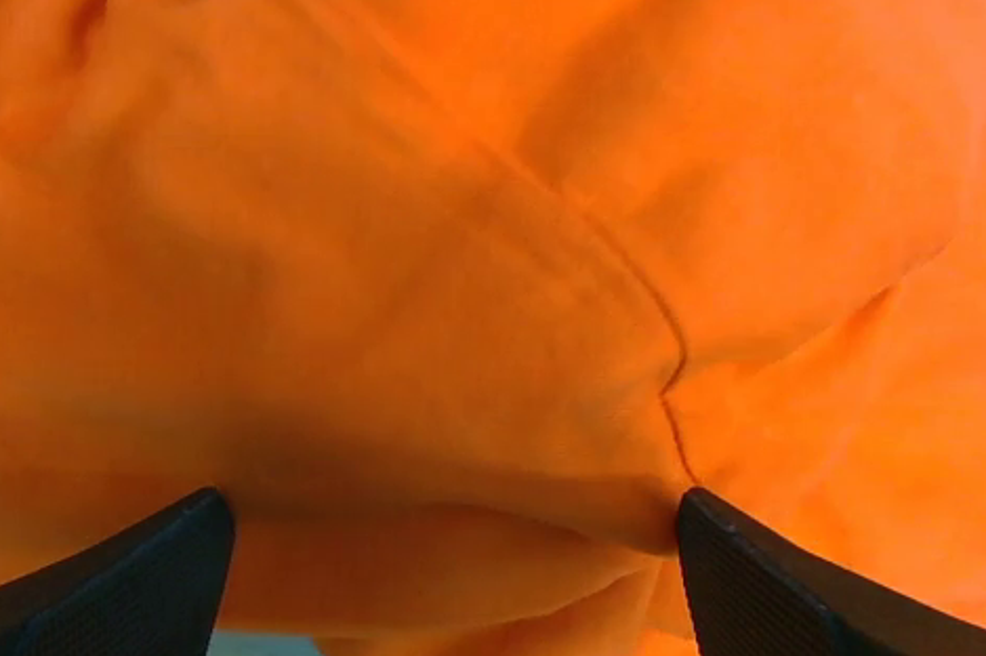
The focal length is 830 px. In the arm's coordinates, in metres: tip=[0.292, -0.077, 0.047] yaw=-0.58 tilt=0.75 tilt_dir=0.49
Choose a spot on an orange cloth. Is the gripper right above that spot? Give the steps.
Orange cloth: at (461, 223)
Going straight down, the gripper lands at: (447, 506)
Error right in the image ≈ 0.000 m
Error up in the image ≈ 0.050 m
Image right, in the arm's axes = (cos(yaw), sin(yaw)) = (cos(-0.58), sin(-0.58)) = (0.836, -0.548)
Image up, in the arm's axes = (-sin(yaw), cos(yaw)) = (0.548, 0.836)
Move = error right × image right + error up × image up = 0.000 × (0.836, -0.548) + 0.050 × (0.548, 0.836) = (0.027, 0.042) m
New position = tip + move = (0.292, -0.077) + (0.027, 0.042) = (0.319, -0.035) m
Length of the move = √(0.027² + 0.042²) = 0.050 m
Lined up (within 0.02 m)? 0.050 ≥ 0.02, so no
